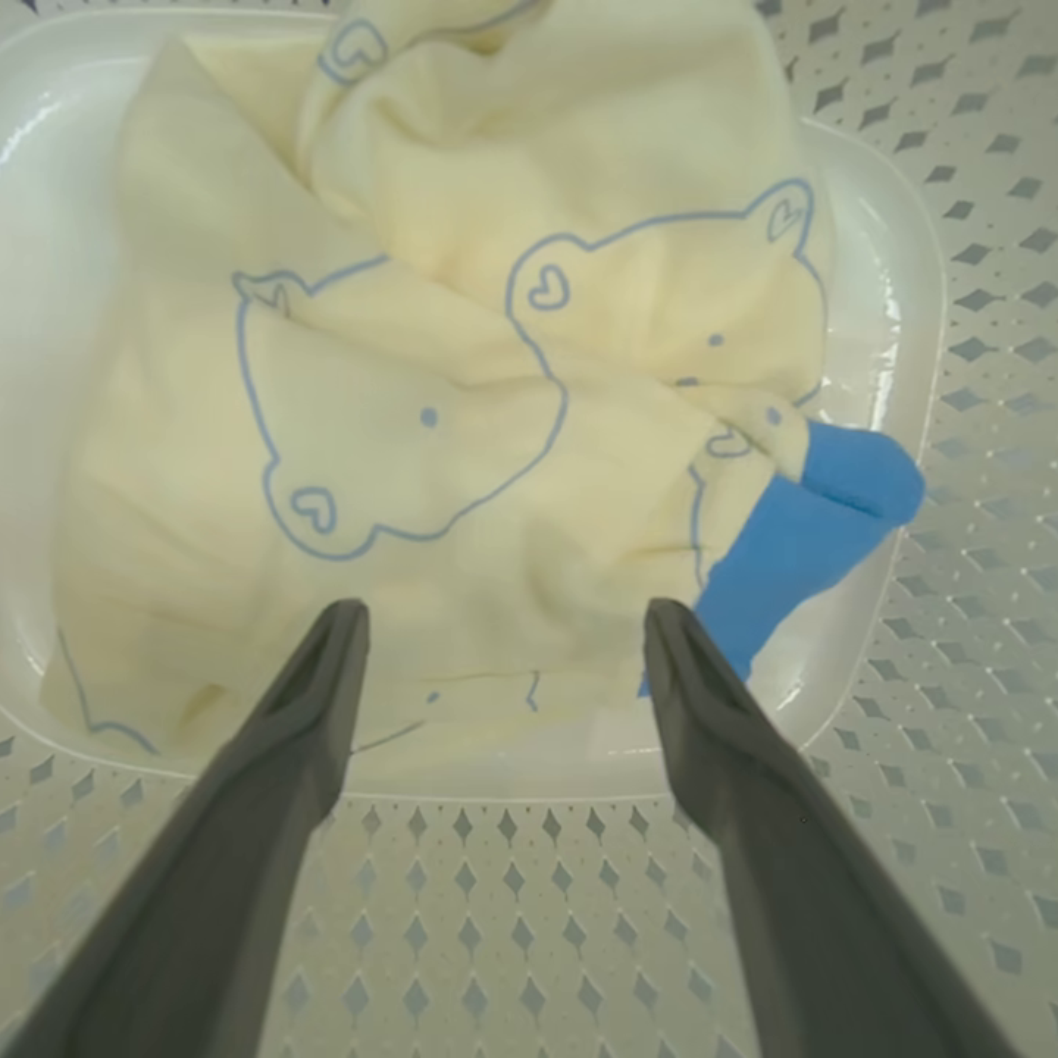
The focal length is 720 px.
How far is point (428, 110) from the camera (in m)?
0.120
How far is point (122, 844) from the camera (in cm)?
15.7
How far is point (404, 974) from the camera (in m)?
0.148
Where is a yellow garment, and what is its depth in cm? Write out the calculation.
Pixel: (465, 328)
Opposite edges: (99, 382), (819, 382)
Apparent size = 819 - 99 = 720 px
Actual size ≈ 13.3 cm
Distance = focal length · actual size / apparent size = 720 · 13.3 / 720 = 13.3 cm
